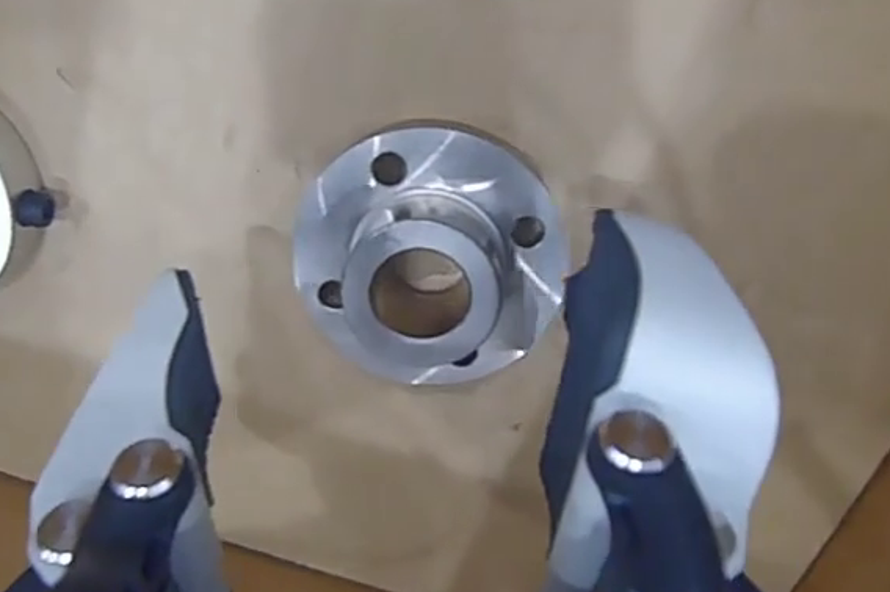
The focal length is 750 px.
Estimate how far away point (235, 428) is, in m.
0.18
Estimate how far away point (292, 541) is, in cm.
19.2
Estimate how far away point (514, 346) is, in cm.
15.6
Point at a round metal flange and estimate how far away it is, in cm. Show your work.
Pixel: (431, 241)
Edge pixels: (295, 255), (568, 255)
Apparent size = 568 - 295 = 273 px
Real size ≈ 5.6 cm
Distance from the camera = focal length * real size / apparent size = 750 * 5.6 / 273 = 15.4 cm
